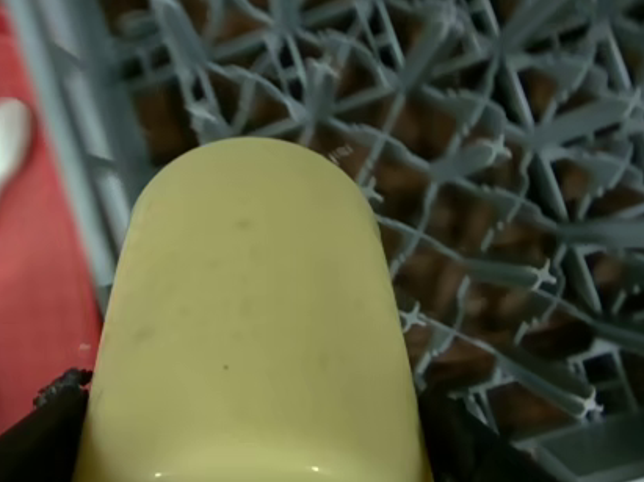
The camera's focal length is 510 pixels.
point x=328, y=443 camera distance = 73 mm
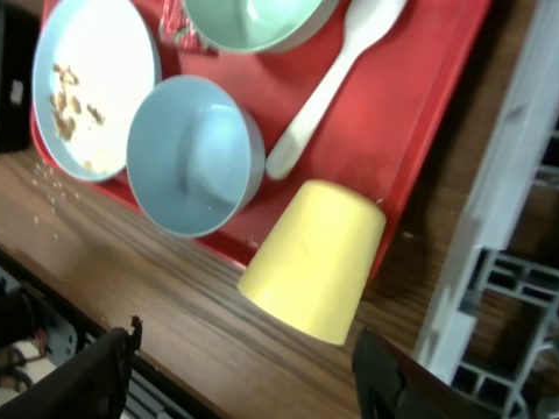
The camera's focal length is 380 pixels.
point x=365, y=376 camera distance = 89 mm
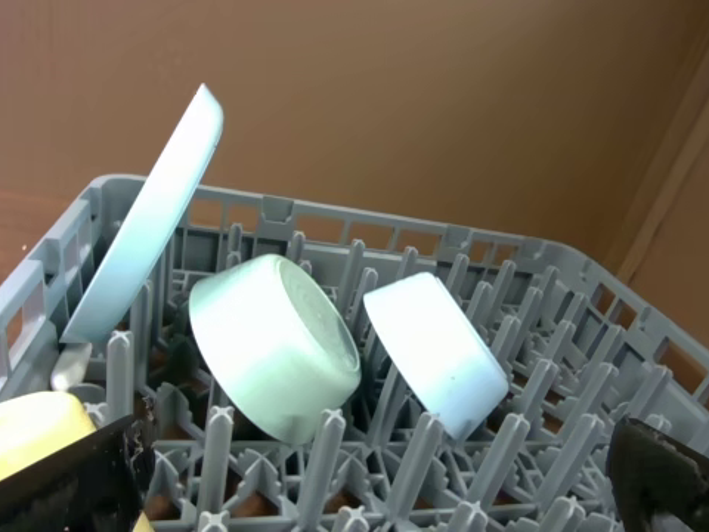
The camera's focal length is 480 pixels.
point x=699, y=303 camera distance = 590 mm
